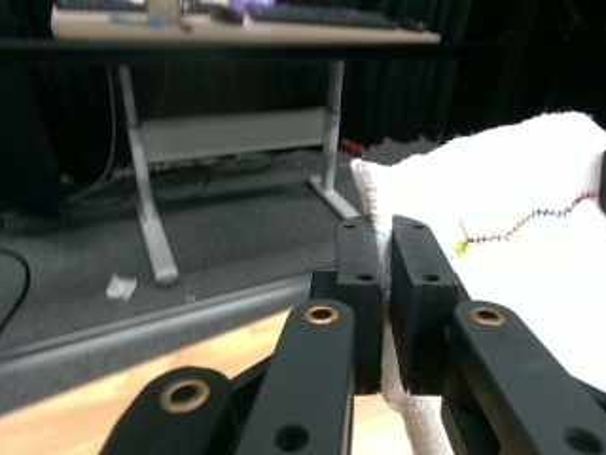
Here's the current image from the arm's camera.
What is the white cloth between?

The white cloth is between the two black jaws of the gripper.

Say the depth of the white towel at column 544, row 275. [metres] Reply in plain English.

It's roughly 0.12 m from the lens.

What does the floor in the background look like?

The floor is dark grey and looks carpeted.

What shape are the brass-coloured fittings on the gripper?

Round, like rings

